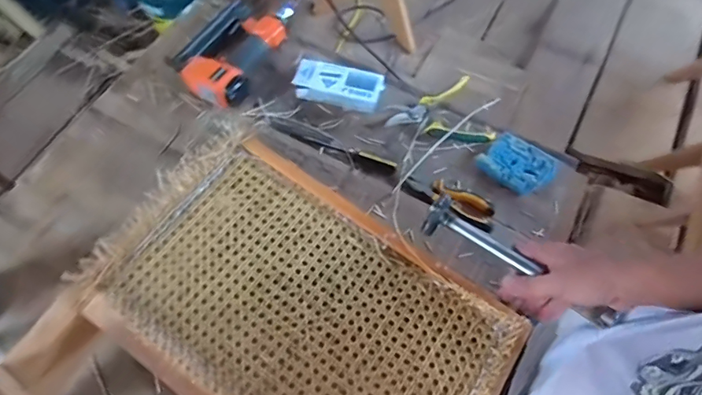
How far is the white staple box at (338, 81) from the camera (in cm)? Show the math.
Opposite edges: (293, 76), (380, 96)
Physical span across the line of sight ≈ 16.0 cm
Span in the image = √((380 - 293)² + (96 - 76)²) = 89 px
Focal length ≈ 460 px
Depth = focal length · physical span / span in the image = 460 · 16.0 / 89 = 82.7 cm
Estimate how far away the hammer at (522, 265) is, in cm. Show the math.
Opposite edges: (428, 211), (615, 312)
Physical span across the line of sight ≈ 25.4 cm
Span in the image = √((615 - 428)² + (312 - 211)²) = 213 px
Depth = focal length · physical span / span in the image = 460 · 25.4 / 213 = 54.9 cm
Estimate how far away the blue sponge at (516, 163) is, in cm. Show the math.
Opposite edges: (489, 146), (549, 182)
Physical span across the line of sight ≈ 11.7 cm
Span in the image = √((549 - 489)² + (182 - 146)²) = 70 px
Depth = focal length · physical span / span in the image = 460 · 11.7 / 70 = 76.9 cm
